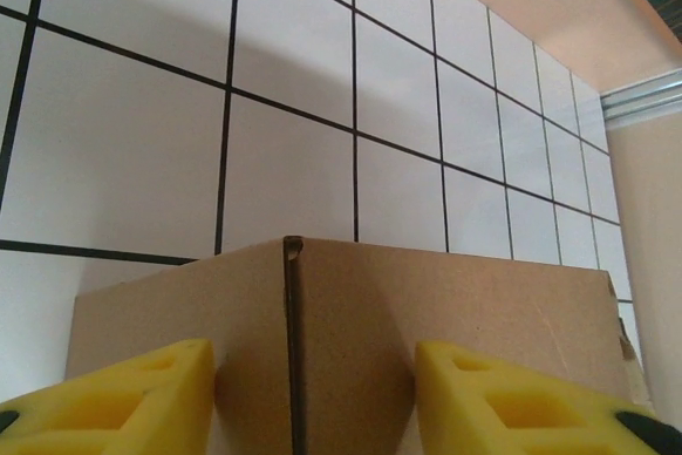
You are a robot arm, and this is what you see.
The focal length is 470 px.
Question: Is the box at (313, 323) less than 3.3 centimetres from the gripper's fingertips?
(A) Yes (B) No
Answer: A

